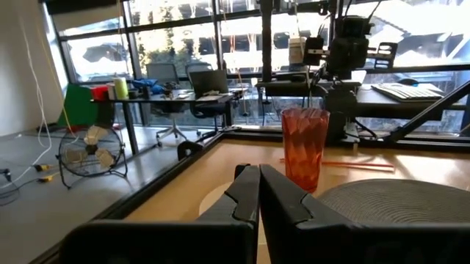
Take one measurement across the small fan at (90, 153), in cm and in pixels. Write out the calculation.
Actual size ≈ 53.8 cm
Edges: (86, 130), (95, 176)
Size in the image = √((95 − 86)² + (176 − 130)²) = 47 px
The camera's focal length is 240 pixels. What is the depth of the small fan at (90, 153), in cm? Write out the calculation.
Distance = focal length × actual size / size in the image = 240 × 53.8 / 47 = 274.7 cm
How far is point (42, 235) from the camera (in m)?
1.700
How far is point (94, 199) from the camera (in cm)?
212.9
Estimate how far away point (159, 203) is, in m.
0.482
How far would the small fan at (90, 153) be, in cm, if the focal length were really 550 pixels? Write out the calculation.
Distance = focal length × actual size / size in the image = 550 × 53.8 / 47 = 629.6 cm
